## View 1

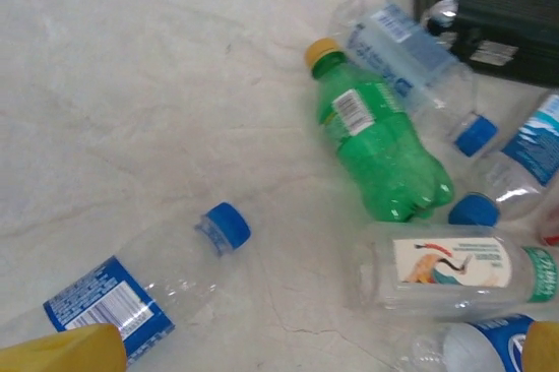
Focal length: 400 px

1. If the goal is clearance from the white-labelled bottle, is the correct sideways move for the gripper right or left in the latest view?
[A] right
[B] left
B
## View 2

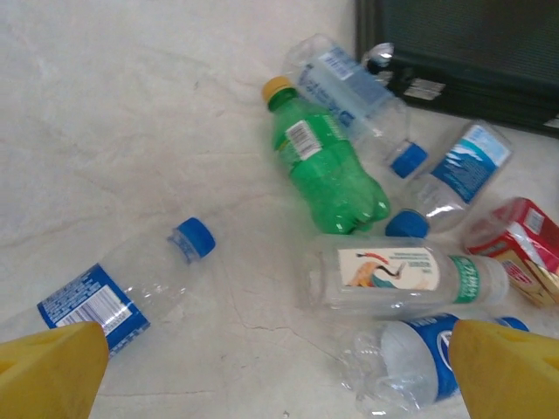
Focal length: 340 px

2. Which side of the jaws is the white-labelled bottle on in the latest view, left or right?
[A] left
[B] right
B
